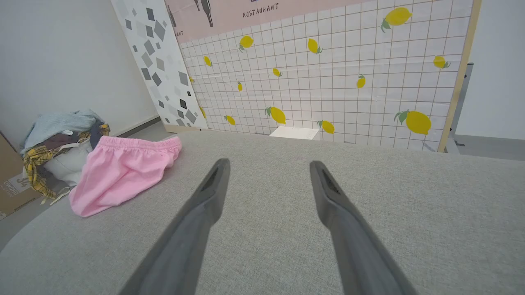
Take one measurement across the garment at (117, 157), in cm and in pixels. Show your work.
Actual size ≈ 11.7 cm
Edges: (106, 136), (136, 195)
Size in the image = √((136 - 106)² + (195 - 136)²) = 66 px
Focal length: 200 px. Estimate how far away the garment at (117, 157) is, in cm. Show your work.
Distance from the camera = focal length · actual size / size in the image = 200 · 11.7 / 66 = 35.5 cm
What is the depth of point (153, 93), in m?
1.514
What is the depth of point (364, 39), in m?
0.685
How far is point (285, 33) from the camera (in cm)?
81.2
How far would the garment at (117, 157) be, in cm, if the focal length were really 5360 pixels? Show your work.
Distance from the camera = focal length · actual size / size in the image = 5360 · 11.7 / 66 = 950.2 cm
